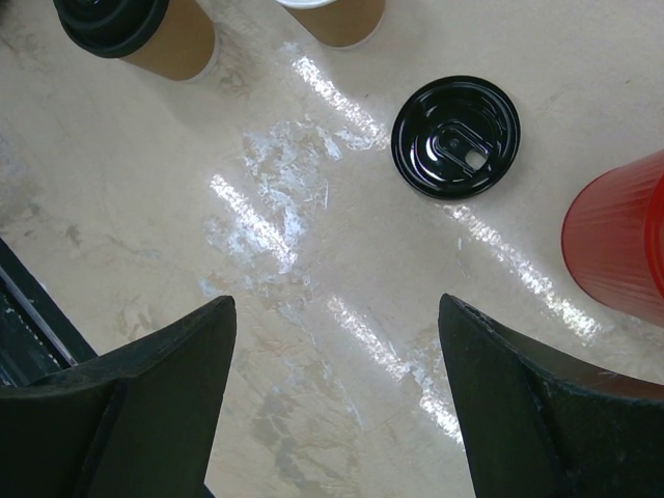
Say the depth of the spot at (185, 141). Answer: 37.5 cm
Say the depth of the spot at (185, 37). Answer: 31.0 cm
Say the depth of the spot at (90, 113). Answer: 40.1 cm
